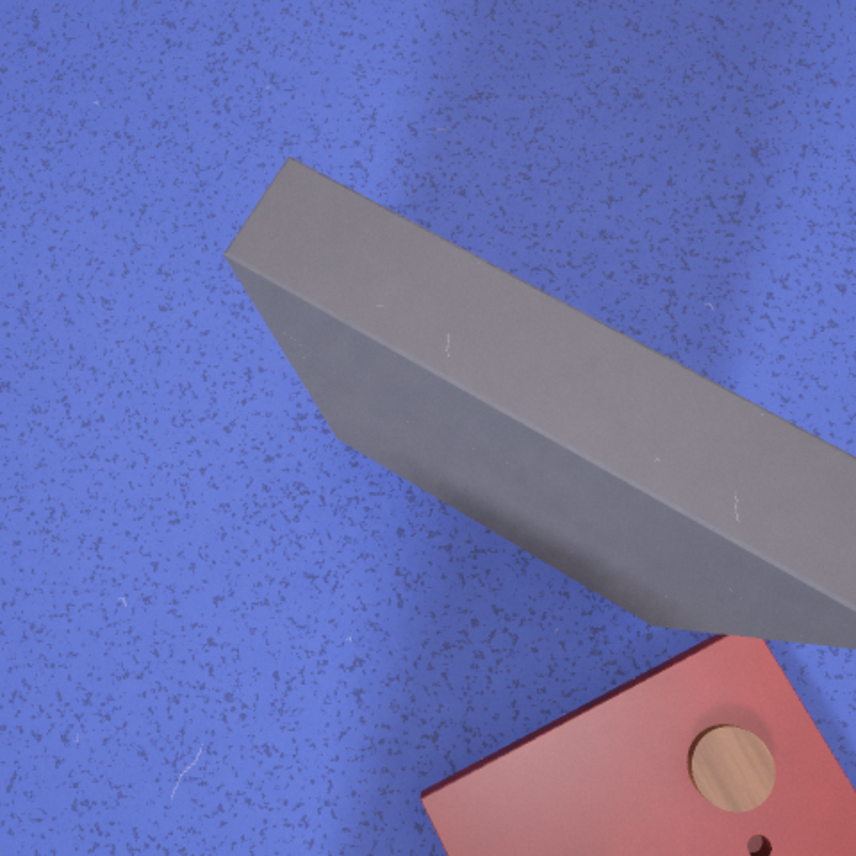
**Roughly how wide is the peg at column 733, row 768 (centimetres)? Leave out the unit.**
3.2

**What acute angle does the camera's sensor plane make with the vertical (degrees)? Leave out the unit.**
78

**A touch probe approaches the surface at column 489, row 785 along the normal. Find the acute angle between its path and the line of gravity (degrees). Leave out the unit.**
0

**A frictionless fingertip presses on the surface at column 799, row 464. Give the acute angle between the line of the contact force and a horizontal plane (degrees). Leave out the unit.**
90

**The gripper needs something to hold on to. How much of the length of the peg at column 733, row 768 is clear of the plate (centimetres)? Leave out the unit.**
0.7

